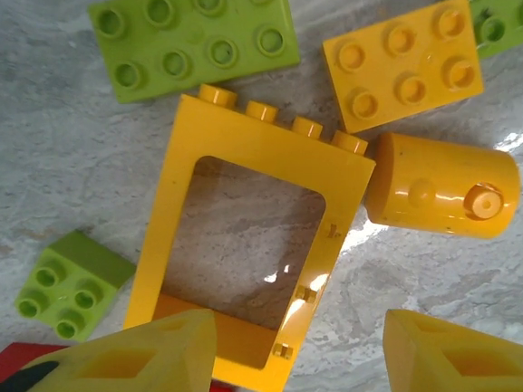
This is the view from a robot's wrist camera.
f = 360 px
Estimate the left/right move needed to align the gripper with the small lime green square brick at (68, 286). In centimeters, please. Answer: Estimate: 9.0 centimeters to the left.
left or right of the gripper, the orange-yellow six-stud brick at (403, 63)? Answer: Right.
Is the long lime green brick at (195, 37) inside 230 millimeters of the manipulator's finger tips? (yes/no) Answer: Yes.
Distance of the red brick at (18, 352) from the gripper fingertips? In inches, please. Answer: I'd put it at 5.9 inches.
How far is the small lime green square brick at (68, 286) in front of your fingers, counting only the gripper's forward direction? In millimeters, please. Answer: Still 39 millimeters.
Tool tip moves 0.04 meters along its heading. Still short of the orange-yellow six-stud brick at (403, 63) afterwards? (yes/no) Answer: Yes.
